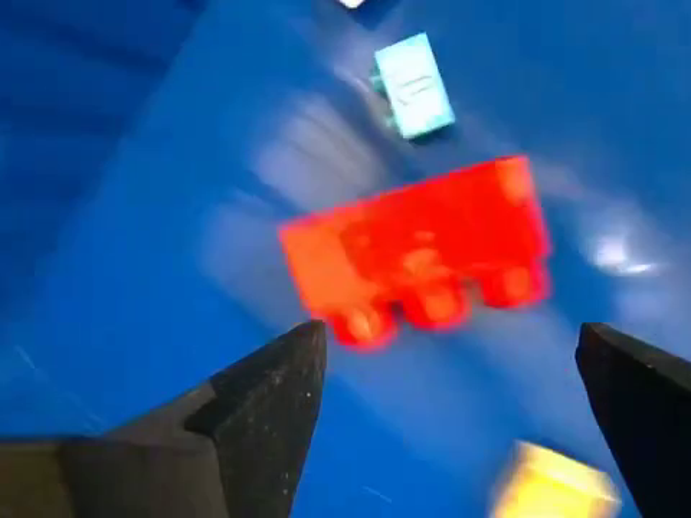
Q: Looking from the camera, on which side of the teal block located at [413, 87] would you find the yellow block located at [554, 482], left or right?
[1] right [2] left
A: [1] right
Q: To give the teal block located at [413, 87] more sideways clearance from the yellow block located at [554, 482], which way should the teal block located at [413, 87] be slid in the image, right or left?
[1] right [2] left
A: [2] left
